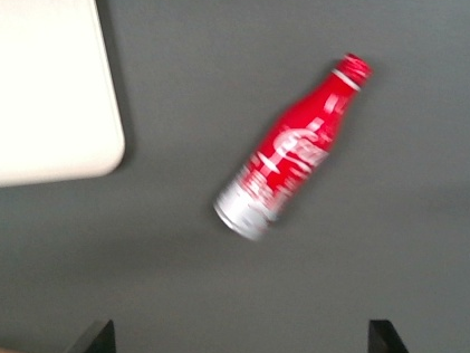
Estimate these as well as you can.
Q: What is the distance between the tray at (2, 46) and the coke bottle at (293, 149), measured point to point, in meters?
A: 0.285m
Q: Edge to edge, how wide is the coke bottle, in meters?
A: 0.054m
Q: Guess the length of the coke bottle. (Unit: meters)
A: 0.189m
